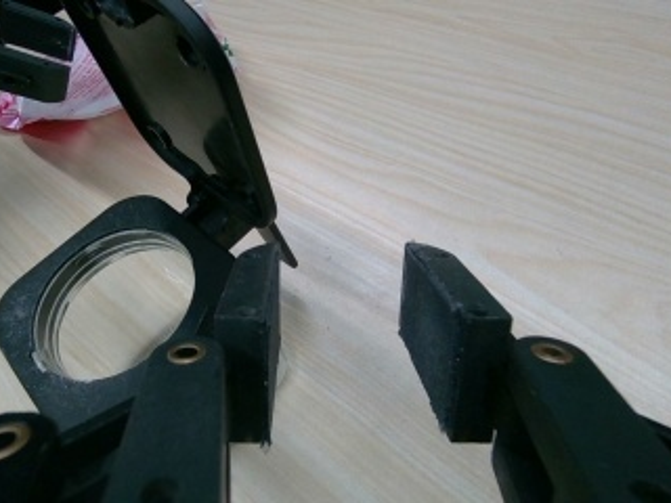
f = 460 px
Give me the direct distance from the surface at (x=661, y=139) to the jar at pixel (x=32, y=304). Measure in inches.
Estimated: 12.6 in.
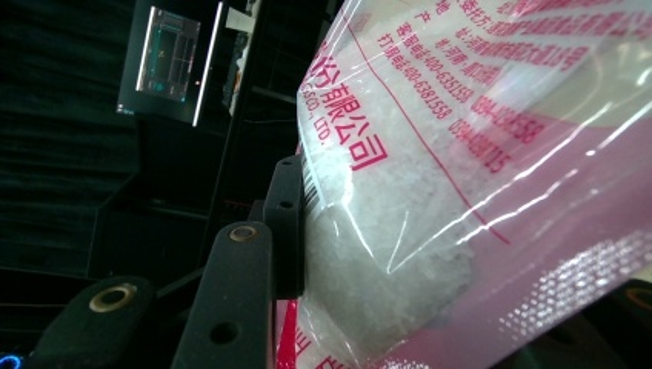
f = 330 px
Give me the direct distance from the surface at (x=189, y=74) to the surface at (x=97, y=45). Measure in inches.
Estimated: 25.0 in.
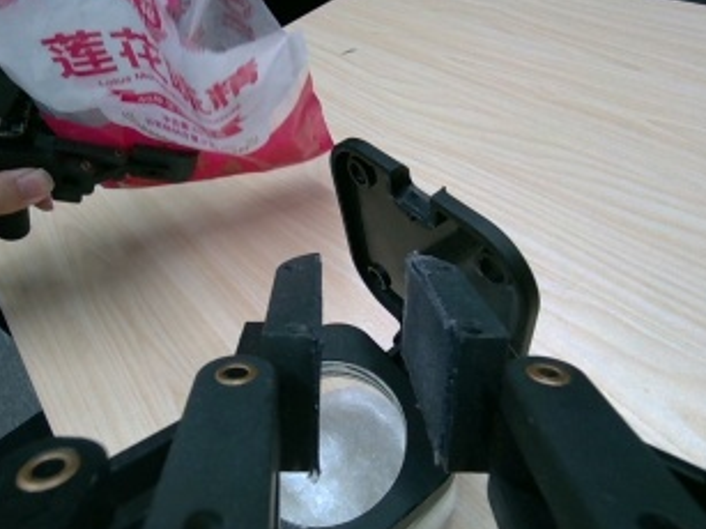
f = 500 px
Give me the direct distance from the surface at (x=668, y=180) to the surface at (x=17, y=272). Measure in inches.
Estimated: 18.2 in.
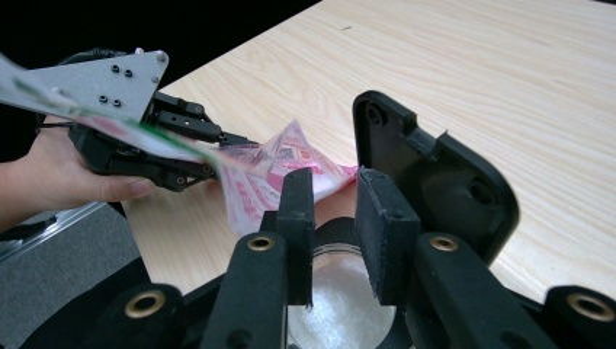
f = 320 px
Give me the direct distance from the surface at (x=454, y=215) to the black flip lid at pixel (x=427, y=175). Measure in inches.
Estimated: 0.7 in.
